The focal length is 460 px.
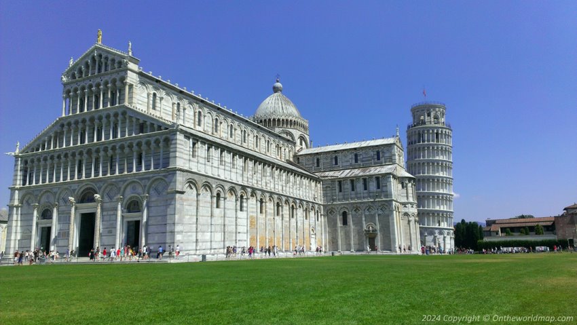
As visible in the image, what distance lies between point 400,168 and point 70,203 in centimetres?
4899

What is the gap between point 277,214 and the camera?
194 feet

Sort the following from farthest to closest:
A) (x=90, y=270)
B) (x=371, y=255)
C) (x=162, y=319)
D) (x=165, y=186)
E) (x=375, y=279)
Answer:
(x=371, y=255) → (x=165, y=186) → (x=90, y=270) → (x=375, y=279) → (x=162, y=319)

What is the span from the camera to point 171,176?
1660 inches

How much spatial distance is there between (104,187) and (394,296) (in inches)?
1554

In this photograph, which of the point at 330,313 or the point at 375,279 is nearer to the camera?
the point at 330,313

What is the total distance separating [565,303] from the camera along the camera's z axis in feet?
37.4

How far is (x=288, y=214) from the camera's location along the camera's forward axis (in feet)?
202

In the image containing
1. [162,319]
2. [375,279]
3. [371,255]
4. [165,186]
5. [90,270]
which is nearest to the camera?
[162,319]

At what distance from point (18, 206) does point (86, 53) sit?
1866cm

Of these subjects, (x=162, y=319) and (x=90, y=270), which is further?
(x=90, y=270)

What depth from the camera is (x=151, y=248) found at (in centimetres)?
4206

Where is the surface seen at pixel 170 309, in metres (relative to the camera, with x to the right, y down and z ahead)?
(-2.92, 3.61, 11.22)

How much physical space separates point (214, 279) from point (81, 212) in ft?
112

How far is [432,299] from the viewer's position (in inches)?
481

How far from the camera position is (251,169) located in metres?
54.4

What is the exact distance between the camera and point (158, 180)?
142 feet

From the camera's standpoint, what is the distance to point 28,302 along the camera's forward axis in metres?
12.7

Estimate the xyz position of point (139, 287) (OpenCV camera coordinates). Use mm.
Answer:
(-5188, 4349, 15844)

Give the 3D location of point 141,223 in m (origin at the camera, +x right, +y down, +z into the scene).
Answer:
(-14.01, 5.82, 43.38)

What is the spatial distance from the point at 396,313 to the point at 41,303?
9447mm

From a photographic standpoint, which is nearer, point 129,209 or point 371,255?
point 129,209

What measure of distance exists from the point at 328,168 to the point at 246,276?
192 feet
